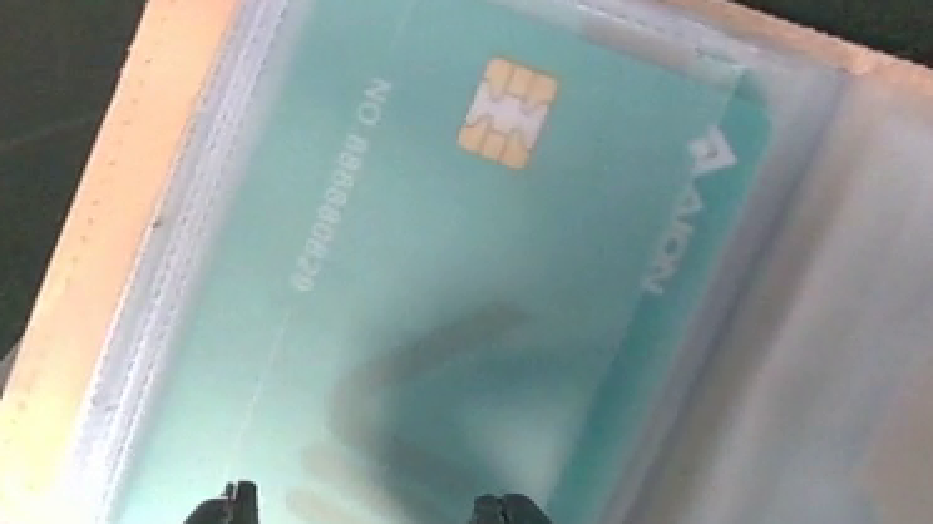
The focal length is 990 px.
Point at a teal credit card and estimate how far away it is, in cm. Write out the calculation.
Pixel: (477, 211)
Opposite edges: (196, 268), (641, 439)
Span in pixels = sqrt((641 - 196)^2 + (439 - 268)^2) = 477 px
Real span: about 5.8 cm
Depth = focal length * real span / span in pixels = 990 * 5.8 / 477 = 12.0 cm
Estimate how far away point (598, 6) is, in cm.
10.9
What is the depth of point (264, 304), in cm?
12.3
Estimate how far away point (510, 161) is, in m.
0.111
